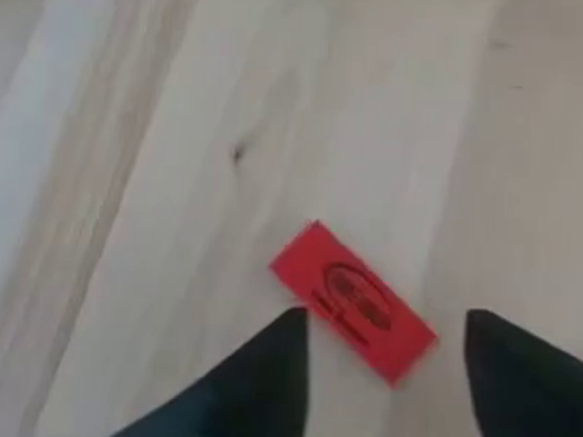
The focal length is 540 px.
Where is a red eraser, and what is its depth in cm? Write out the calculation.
Pixel: (351, 303)
Opposite edges: (291, 242), (415, 361)
Size in the image = sqrt((415 - 291)^2 + (361 - 242)^2) = 172 px
Real size ≈ 4.9 cm
Depth = focal length * real size / size in the image = 540 * 4.9 / 172 = 15.4 cm
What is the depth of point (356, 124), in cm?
16.4
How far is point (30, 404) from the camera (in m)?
0.148
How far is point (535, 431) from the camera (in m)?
0.077
